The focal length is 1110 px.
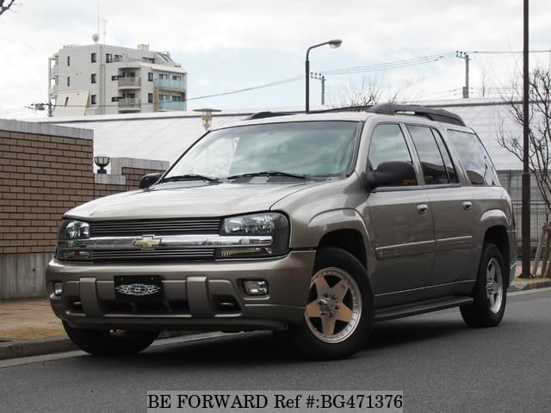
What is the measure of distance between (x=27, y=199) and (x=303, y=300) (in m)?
7.95

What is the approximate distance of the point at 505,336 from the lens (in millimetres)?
10133

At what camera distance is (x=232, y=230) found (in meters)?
7.79

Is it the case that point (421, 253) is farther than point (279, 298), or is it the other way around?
point (421, 253)

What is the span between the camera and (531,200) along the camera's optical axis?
31203mm

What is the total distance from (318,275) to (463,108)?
30734 mm

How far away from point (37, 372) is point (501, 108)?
30.3m

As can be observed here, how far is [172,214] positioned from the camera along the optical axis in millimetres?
7938

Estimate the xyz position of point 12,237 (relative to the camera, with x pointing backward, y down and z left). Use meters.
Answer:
(-14.71, 0.42, 3.49)

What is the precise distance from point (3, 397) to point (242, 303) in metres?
1.73

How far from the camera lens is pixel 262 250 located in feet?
25.5

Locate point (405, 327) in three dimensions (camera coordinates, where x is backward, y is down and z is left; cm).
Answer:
(-1134, 124, -133)

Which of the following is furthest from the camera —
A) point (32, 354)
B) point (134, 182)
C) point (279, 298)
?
point (134, 182)

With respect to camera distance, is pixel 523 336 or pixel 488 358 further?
pixel 523 336

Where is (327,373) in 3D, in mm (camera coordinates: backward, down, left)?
(-7629, 1153, -359)

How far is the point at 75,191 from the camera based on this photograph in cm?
1579

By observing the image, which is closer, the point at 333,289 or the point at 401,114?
the point at 333,289

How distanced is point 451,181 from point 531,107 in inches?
843

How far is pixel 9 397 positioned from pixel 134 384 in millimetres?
821

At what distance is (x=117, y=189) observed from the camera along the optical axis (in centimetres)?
1673

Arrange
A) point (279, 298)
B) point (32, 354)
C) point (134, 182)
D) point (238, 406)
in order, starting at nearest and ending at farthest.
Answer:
point (238, 406) → point (279, 298) → point (32, 354) → point (134, 182)

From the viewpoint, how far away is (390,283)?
9109 millimetres

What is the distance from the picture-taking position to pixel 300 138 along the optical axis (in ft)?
30.5
